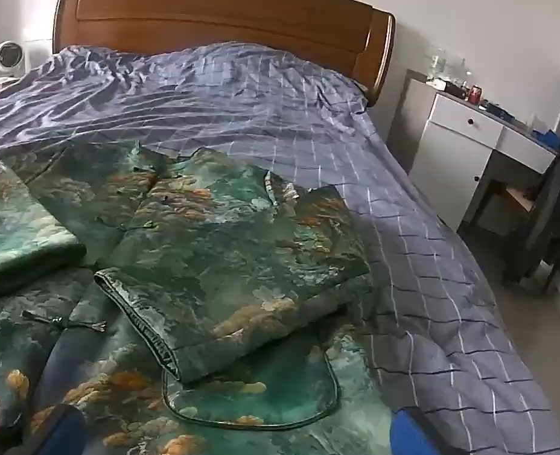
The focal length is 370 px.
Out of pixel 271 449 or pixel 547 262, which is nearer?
pixel 271 449

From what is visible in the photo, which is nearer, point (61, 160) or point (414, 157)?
point (61, 160)

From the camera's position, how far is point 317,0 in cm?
168.8

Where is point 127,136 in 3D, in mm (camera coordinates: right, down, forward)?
(-326, -212, 758)

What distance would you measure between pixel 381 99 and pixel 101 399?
7.073ft

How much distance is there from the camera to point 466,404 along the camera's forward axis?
324 millimetres

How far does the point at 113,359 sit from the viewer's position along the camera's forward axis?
239 mm

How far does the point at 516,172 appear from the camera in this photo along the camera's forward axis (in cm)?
185.4

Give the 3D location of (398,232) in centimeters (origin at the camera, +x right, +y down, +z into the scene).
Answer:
(20.3, 0.2, 61.6)

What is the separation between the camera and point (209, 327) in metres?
0.255

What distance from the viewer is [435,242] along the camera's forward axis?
60.9 centimetres

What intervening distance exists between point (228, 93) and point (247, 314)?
4.228 feet

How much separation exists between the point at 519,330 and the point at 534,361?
0.600 ft

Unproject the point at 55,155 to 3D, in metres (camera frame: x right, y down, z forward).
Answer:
(-0.375, -0.140, 0.547)

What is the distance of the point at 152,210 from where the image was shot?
0.469 metres

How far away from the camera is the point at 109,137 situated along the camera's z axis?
0.732 metres

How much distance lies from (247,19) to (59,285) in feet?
5.905

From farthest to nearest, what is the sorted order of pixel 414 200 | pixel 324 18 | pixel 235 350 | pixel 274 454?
pixel 324 18 > pixel 414 200 > pixel 235 350 > pixel 274 454

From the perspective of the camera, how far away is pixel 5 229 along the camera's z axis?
0.335 meters

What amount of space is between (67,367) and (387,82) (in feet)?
7.061

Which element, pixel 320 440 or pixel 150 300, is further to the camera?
pixel 150 300

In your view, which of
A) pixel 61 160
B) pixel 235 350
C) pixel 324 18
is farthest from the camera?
pixel 324 18

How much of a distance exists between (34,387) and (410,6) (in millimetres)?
2279
